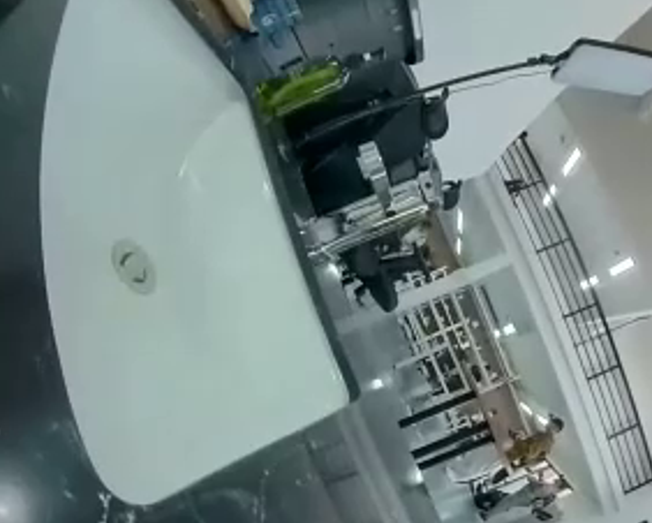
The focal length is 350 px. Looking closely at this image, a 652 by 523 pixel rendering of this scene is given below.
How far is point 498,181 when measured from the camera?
6.173 meters

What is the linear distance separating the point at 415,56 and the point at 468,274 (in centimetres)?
504.5

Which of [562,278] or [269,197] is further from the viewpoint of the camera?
[562,278]

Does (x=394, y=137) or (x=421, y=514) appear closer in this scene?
(x=421, y=514)

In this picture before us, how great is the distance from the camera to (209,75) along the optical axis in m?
0.440

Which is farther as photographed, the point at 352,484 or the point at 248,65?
the point at 248,65

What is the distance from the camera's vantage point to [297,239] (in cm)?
45.0

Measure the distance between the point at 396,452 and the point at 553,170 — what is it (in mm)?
7246

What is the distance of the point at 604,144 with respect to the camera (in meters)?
5.344

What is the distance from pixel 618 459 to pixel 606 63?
22.017 feet

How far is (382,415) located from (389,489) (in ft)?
0.419

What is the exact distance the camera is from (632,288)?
4788mm

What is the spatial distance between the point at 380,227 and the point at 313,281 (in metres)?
0.127

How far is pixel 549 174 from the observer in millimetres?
5979

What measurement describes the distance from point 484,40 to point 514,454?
4.131 metres

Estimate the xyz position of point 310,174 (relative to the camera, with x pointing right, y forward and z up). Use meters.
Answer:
(-0.078, 1.765, 0.414)

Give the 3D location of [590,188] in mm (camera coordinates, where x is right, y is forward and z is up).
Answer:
(4748, 5465, 1685)

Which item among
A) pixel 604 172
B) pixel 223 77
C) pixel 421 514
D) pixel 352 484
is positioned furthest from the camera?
pixel 604 172

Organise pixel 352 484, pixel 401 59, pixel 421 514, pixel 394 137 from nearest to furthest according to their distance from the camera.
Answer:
pixel 352 484 → pixel 421 514 → pixel 401 59 → pixel 394 137

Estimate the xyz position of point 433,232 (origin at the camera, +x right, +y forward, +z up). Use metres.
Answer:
(2.106, 6.940, 0.641)

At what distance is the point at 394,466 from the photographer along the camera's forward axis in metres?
0.367

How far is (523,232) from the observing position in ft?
18.973

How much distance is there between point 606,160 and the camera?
17.350 ft
